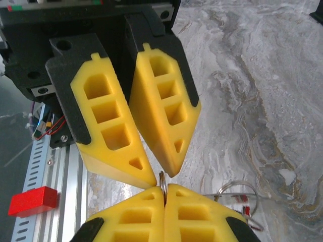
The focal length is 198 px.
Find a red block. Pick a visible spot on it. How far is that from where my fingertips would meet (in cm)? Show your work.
Where the fingertips would meet: at (164, 195), depth ≈ 9.3 cm
Red block: at (32, 200), depth ≈ 29.8 cm
Forward = object depth − fingertip depth = 29.8 − 9.3 = 20.5 cm
Right of the fingertips ≈ -19.9 cm
Down from the fingertips ≈ 8.6 cm
Total distance = √(forward² + right² + down²) = √(20.5² + (-19.9)² + 8.6²) = 29.8 cm
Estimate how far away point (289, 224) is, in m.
0.230
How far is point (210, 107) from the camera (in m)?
0.348
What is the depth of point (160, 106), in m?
0.093
